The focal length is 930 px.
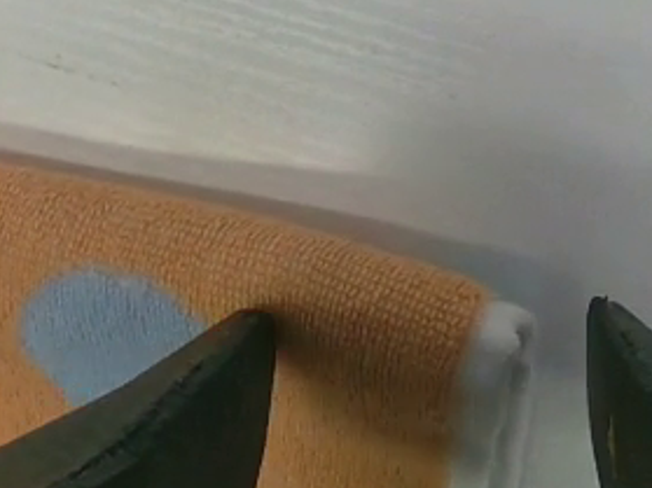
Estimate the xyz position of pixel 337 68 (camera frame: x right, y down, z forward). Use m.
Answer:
(0.002, -0.029, 0.155)

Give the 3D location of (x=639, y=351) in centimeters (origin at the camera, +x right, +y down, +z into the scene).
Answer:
(4.0, 1.4, 11.5)

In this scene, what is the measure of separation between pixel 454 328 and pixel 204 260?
0.044 meters

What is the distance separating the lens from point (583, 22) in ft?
0.461

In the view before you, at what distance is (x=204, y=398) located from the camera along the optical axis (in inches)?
4.46

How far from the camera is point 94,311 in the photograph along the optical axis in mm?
170

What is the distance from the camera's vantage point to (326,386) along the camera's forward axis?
6.30 inches

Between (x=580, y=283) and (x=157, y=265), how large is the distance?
72 mm

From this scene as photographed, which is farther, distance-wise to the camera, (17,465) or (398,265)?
(398,265)

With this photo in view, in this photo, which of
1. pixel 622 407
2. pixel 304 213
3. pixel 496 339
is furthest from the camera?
pixel 304 213

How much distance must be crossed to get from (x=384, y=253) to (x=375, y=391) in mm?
24

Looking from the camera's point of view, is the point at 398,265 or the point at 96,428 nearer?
the point at 96,428

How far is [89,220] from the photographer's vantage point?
166mm

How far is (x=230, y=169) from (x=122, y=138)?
21mm

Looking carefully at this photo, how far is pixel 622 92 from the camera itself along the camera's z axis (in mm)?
142

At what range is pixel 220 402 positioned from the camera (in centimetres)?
12.0

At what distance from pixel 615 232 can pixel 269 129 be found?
62mm

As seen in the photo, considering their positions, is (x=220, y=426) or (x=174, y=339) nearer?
(x=220, y=426)

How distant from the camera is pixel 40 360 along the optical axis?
178 millimetres

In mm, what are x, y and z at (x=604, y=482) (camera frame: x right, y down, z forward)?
(40, 35, 131)

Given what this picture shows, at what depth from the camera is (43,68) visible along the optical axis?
0.171m

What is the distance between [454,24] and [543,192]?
0.031 m

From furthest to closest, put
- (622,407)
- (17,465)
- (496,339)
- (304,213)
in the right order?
1. (304,213)
2. (496,339)
3. (622,407)
4. (17,465)
